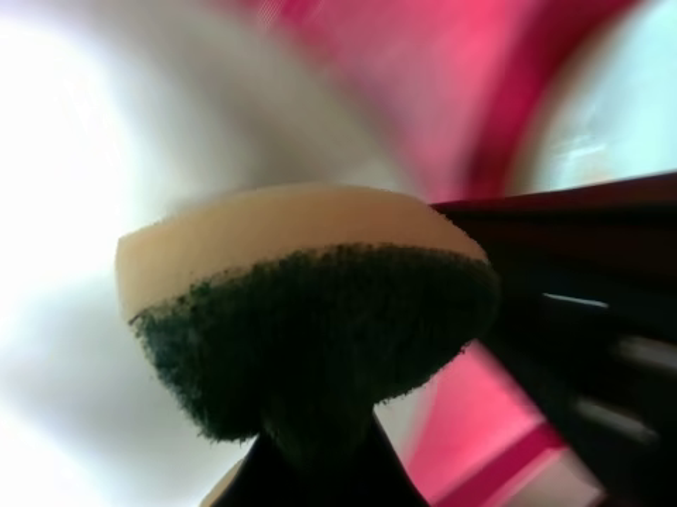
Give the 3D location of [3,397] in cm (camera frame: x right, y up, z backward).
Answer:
(-7.4, -3.2, -9.8)

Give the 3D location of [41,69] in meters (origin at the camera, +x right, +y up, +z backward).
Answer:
(-0.056, 0.035, -0.084)

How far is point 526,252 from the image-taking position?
9.5 cm

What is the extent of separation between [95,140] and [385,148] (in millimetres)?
79

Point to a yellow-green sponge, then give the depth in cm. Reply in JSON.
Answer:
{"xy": [295, 282], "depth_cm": 6.4}

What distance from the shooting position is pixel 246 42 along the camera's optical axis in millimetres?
105

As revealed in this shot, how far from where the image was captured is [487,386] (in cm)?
22.5

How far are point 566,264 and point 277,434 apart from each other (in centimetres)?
6.3

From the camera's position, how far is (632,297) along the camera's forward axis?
8.5 centimetres

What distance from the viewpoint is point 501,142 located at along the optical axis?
0.553 feet

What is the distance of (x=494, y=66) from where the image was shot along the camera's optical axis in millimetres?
154

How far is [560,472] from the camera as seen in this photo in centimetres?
27.6

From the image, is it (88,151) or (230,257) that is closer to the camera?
(230,257)

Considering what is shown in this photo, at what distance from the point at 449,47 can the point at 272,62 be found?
60 mm

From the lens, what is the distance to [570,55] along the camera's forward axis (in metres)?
0.17

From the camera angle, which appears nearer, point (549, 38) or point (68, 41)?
point (68, 41)

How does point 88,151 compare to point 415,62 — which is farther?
point 415,62

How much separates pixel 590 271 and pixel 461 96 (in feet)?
0.27
